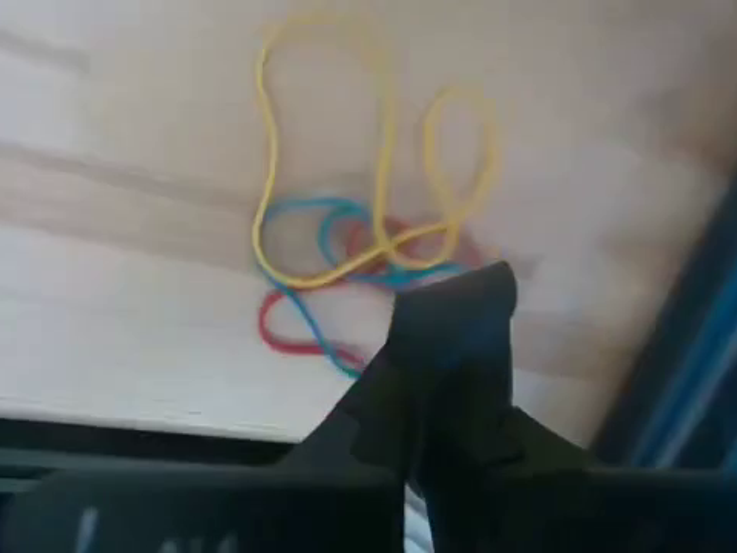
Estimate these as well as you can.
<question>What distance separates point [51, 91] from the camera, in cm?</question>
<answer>approx. 12.9 centimetres</answer>
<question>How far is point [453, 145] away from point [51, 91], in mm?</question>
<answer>approx. 115 millimetres</answer>
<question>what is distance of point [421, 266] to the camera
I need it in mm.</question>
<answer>approx. 176 millimetres</answer>
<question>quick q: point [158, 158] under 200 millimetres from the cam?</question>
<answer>yes</answer>
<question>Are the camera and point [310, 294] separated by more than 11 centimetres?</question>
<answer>yes</answer>
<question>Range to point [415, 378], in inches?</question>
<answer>approx. 3.5 inches</answer>
